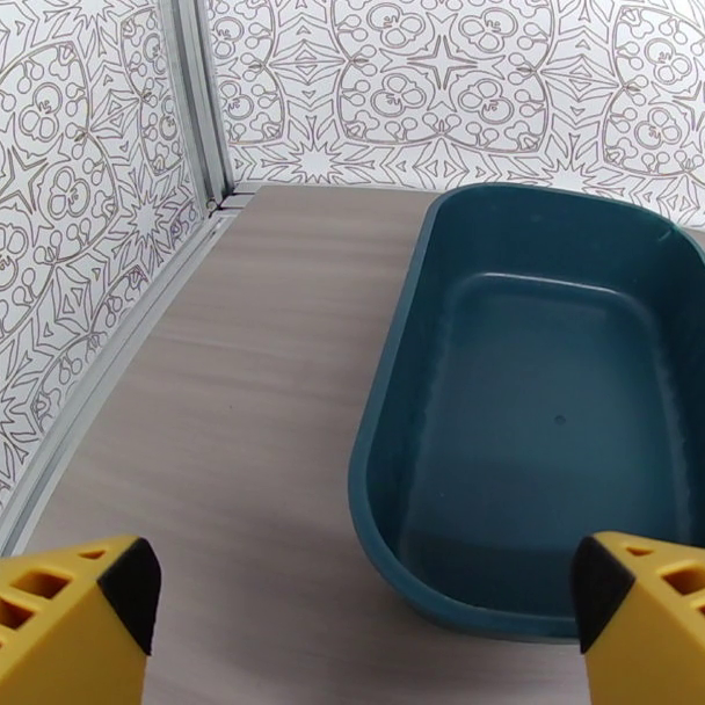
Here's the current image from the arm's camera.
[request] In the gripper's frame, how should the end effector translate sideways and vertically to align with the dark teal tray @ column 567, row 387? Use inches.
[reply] Move 4.5 in to the right and 1.9 in down.
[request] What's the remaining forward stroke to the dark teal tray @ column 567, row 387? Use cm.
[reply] Still 14.3 cm.
